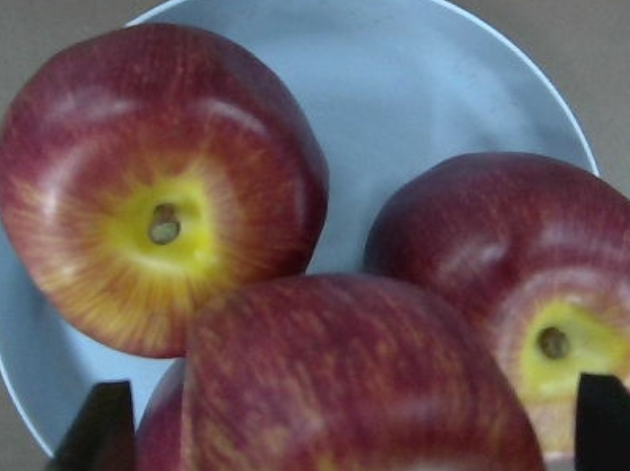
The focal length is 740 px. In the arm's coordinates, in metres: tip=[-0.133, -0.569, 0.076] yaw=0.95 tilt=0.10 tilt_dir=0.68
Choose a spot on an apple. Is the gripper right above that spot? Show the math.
Apple: at (356, 386)
Going straight down, the gripper lands at: (312, 282)
Error right in the image: about -0.005 m (as if seen from straight overhead; perspective puts the point's pixel right of the landing spot)
Error up in the image: about 0.025 m (as if seen from straight overhead; perspective puts the point's pixel below the landing spot)
Image right, in the arm's axes = (cos(yaw), sin(yaw)) = (cos(0.95), sin(0.95)) = (0.582, 0.813)
Image up, in the arm's axes = (-sin(yaw), cos(yaw)) = (-0.813, 0.582)
Move = error right * image right + error up * image up = -0.005 * (0.582, 0.813) + 0.025 * (-0.813, 0.582) = (-0.023, 0.010) m
New position = tip + move = (-0.133, -0.569) + (-0.023, 0.010) = (-0.156, -0.559) m
Distance to move = sqrt((-0.023)^2 + 0.010^2) = 0.025 m
Lined up (within 0.02 m)? 0.025 >= 0.02, so no
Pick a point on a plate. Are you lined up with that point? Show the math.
Plate: at (404, 68)
Going straight down, the gripper lands at: (312, 282)
Error right in the image: about 0.027 m
Error up in the image: about 0.069 m
Image right, in the arm's axes = (cos(yaw), sin(yaw)) = (cos(0.95), sin(0.95)) = (0.582, 0.813)
Image up, in the arm's axes = (-sin(yaw), cos(yaw)) = (-0.813, 0.582)
Move = error right * image right + error up * image up = 0.027 * (0.582, 0.813) + 0.069 * (-0.813, 0.582) = (-0.040, 0.062) m
New position = tip + move = (-0.133, -0.569) + (-0.040, 0.062) = (-0.173, -0.507) m
Distance to move = sqrt((-0.040)^2 + 0.062^2) = 0.074 m
Lined up (within 0.02 m)? 0.074 >= 0.02, so no
